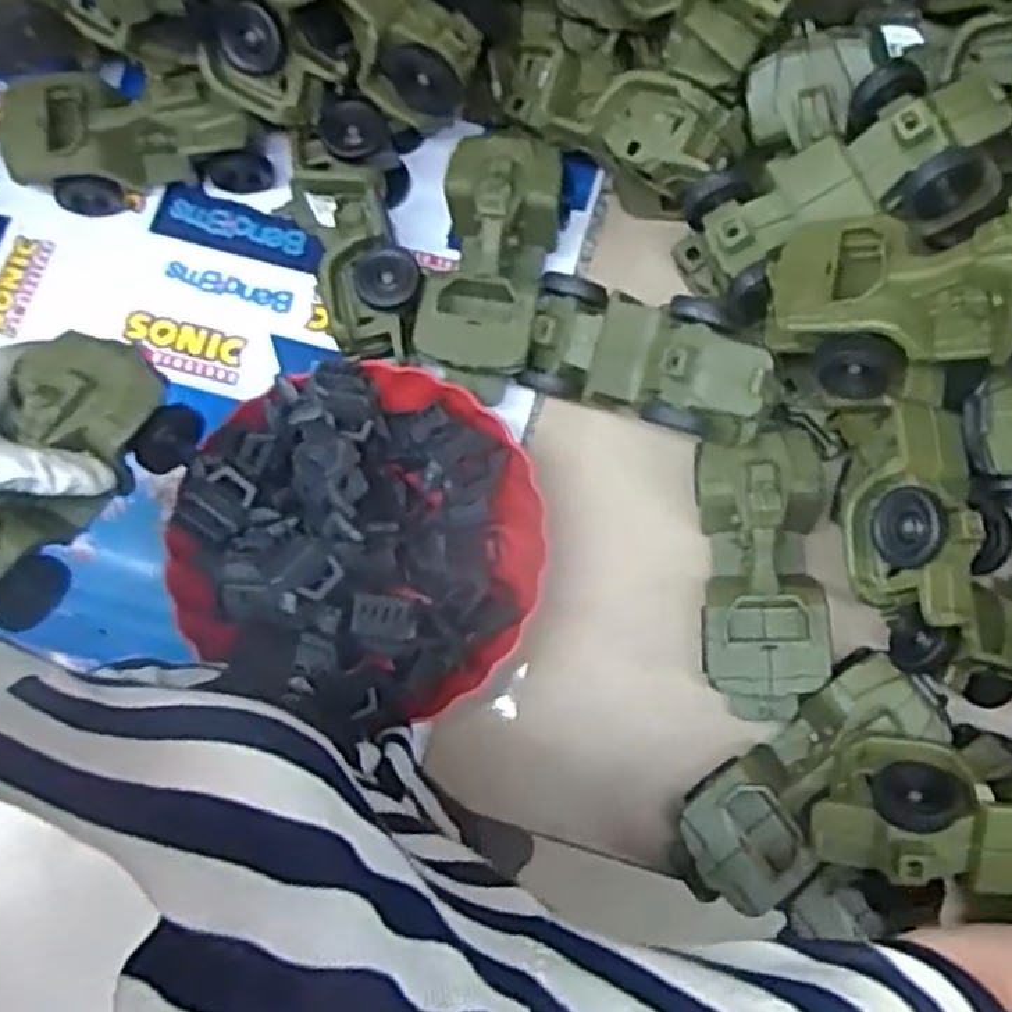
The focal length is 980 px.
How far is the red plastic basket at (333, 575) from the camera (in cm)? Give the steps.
Opposite edges: (345, 359), (345, 744)
True size ≈ 25.5 cm
Size in the image = 744 − 359 = 385 px
Distance = focal length × true size / size in the image = 980 × 25.5 / 385 = 64.9 cm
